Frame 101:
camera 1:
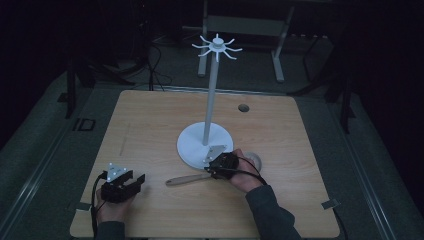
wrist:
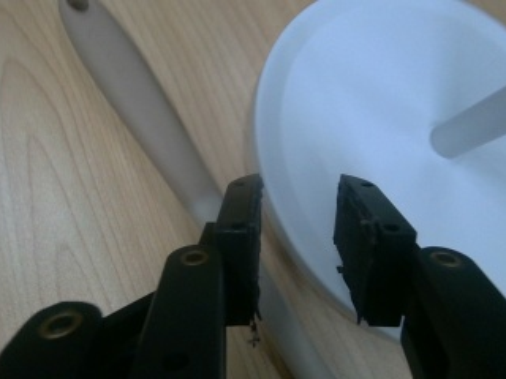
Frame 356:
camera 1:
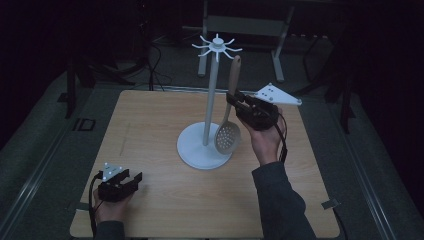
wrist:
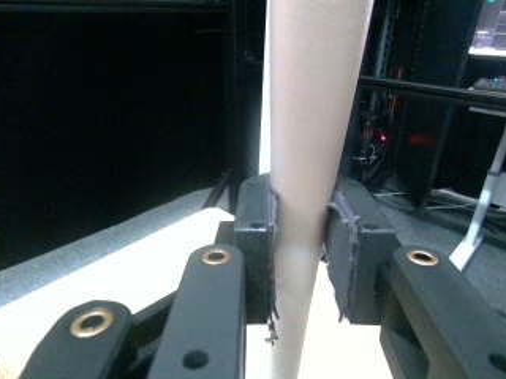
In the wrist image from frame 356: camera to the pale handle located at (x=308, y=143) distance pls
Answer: 0.076 m
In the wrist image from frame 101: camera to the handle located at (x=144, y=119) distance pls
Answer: 0.159 m
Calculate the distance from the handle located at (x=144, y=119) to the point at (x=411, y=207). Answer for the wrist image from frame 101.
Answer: 0.135 m
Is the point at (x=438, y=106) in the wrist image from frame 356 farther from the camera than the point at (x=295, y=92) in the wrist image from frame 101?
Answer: Yes
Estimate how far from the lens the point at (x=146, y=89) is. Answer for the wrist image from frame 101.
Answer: 0.165 m
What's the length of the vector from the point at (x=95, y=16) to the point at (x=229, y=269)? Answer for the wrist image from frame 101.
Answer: 0.150 m
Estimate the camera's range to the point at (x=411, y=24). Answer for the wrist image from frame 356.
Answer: 1.552 m
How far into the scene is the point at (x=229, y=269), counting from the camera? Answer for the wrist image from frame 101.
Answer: 0.076 m
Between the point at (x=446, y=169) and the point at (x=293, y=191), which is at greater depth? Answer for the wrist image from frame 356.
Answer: The point at (x=446, y=169)
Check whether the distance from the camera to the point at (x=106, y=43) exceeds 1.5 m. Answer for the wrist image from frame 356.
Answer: No
